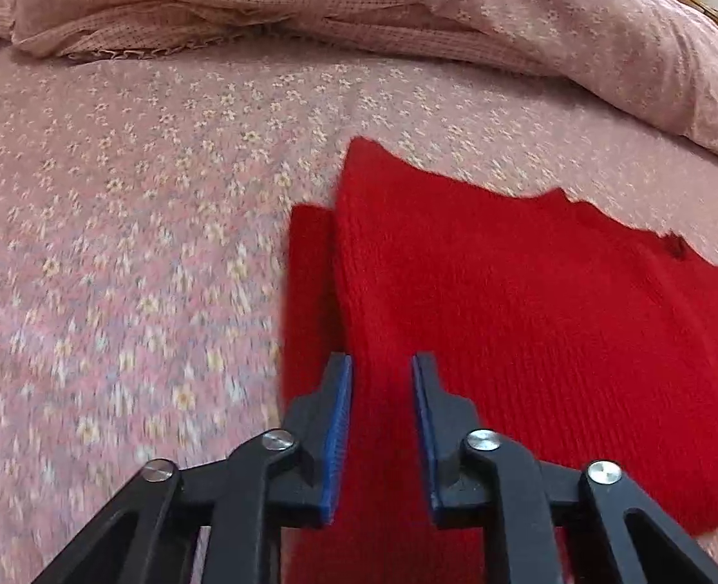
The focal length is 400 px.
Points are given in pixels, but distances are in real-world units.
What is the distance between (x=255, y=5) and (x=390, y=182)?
0.221 meters

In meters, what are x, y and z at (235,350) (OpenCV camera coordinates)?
(-0.058, 0.028, 0.180)

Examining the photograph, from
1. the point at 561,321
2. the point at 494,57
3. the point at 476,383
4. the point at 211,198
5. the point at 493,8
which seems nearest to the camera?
the point at 476,383

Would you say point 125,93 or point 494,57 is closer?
point 125,93

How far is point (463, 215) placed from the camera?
221 mm

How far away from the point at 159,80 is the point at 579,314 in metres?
0.363

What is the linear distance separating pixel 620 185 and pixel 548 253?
18.6 centimetres

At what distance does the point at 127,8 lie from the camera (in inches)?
10.17

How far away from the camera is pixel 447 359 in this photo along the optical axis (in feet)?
0.505

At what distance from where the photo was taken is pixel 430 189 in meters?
0.232

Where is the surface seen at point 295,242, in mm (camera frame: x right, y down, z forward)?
(-33, -25, 204)

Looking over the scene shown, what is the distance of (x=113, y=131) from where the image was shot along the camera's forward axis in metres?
0.242

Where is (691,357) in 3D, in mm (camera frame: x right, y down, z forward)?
(199, 45, 174)

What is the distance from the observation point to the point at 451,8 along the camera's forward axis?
0.921 ft

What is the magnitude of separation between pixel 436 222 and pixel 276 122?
15.4cm

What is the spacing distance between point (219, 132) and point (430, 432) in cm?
25.9

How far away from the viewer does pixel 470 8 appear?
0.279m

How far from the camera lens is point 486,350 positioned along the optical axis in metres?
0.160

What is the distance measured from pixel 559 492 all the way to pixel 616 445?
3.92 inches

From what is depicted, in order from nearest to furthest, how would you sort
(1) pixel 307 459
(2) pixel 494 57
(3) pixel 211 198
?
(1) pixel 307 459
(3) pixel 211 198
(2) pixel 494 57

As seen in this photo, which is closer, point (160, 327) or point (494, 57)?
point (160, 327)

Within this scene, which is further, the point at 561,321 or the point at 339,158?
the point at 339,158

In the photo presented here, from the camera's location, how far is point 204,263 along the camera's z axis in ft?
0.661
